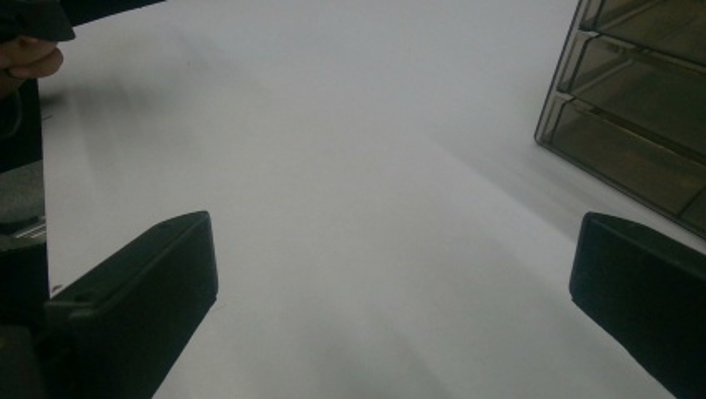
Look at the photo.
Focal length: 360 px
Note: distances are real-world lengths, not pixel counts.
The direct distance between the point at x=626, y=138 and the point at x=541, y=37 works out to 17.5cm.
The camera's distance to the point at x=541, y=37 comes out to 30.8cm.
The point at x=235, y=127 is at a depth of 26.8cm.
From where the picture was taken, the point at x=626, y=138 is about 17.5cm away.
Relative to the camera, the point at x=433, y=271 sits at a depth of 17.1cm.
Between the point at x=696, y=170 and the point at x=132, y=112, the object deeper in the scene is the point at x=132, y=112.
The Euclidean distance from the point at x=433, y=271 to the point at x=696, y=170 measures 12.2cm.
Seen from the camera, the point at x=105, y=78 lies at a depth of 34.2cm.
